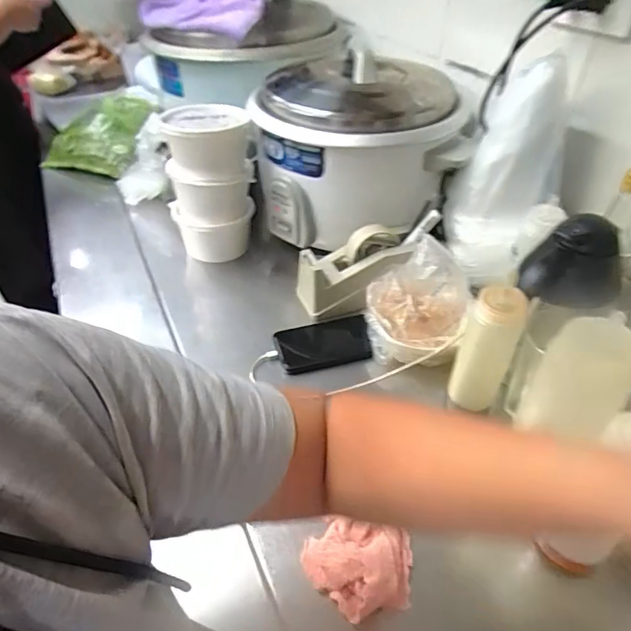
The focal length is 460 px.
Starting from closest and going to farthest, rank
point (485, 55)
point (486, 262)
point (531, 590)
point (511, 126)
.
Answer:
point (531, 590) → point (511, 126) → point (486, 262) → point (485, 55)

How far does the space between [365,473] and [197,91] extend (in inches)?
33.33

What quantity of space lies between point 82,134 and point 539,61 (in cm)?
90.0

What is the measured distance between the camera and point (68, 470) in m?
0.181

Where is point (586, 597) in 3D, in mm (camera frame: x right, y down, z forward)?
(284, 295, 485)

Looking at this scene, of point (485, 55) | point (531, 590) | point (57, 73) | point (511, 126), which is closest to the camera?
point (531, 590)

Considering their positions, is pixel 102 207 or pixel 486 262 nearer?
pixel 486 262

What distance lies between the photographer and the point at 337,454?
0.292 metres

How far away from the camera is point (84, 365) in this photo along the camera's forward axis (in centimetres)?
19.6

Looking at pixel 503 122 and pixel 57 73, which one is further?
pixel 57 73

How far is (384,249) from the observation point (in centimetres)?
70.2

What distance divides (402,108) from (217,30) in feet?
1.569

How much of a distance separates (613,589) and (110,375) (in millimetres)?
539

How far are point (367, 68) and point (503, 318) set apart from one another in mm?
488

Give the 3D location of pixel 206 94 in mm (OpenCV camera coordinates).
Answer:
(-207, -421, 880)

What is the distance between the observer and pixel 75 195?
103.8 cm

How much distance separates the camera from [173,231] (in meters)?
0.936

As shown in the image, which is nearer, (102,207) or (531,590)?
(531,590)

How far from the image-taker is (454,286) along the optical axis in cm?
60.6

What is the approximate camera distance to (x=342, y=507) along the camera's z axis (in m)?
0.297

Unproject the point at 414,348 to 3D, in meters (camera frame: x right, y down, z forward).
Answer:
(0.131, 0.043, 0.609)

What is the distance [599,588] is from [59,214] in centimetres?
115.6

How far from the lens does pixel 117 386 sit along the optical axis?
0.674ft
